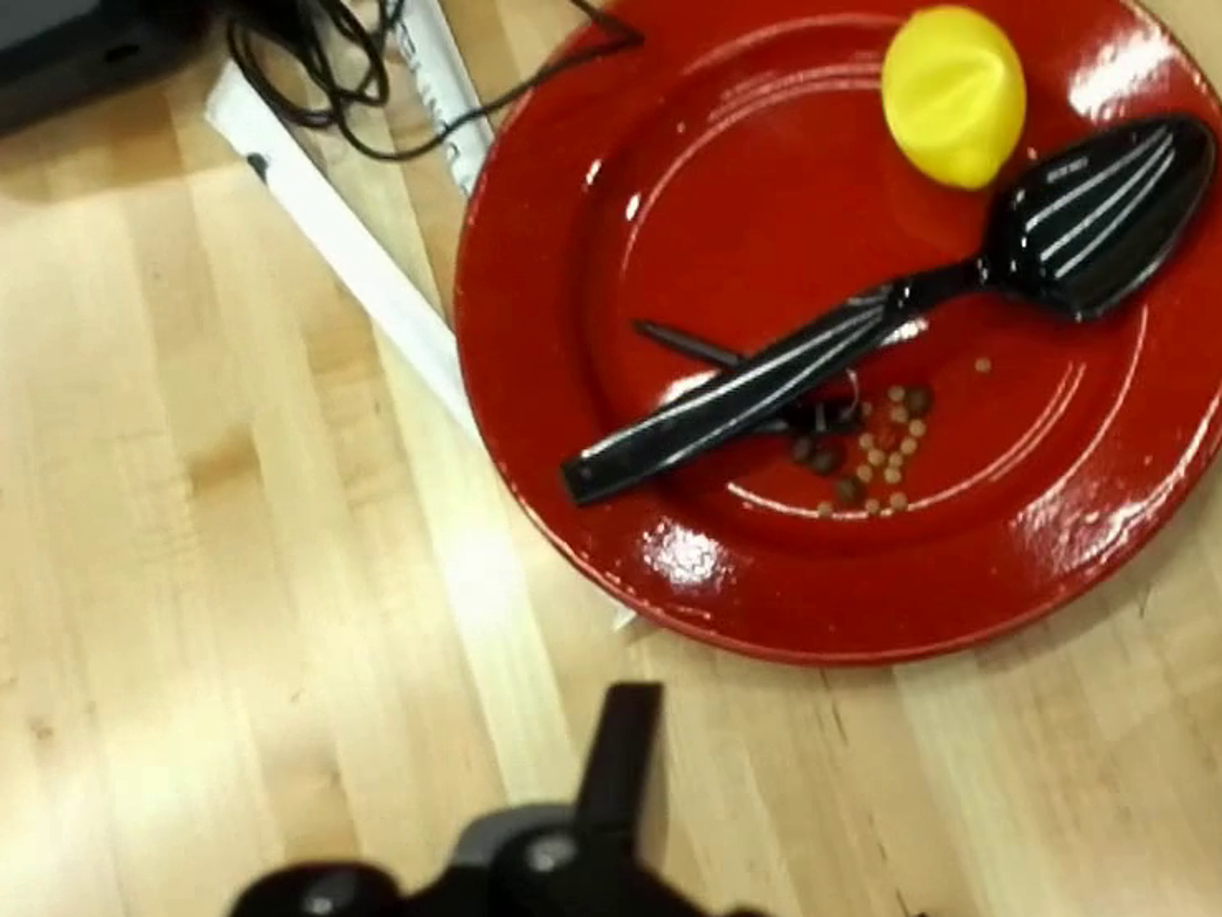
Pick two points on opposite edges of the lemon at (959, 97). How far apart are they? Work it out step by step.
Physical size ≈ 4.8 cm
Edges: (880, 86), (1026, 107)
Size in the image = √((1026 − 880)² + (107 − 86)²) = 148 px
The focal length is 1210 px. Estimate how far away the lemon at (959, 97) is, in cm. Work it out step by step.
Depth = focal length × physical size / size in the image = 1210 × 4.8 / 148 = 39.2 cm
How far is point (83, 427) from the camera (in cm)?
44.9
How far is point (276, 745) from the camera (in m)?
0.414
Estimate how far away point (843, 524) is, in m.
0.407
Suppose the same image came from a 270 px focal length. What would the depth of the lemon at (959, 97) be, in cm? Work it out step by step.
Depth = focal length × physical size / size in the image = 270 × 4.8 / 148 = 8.8 cm
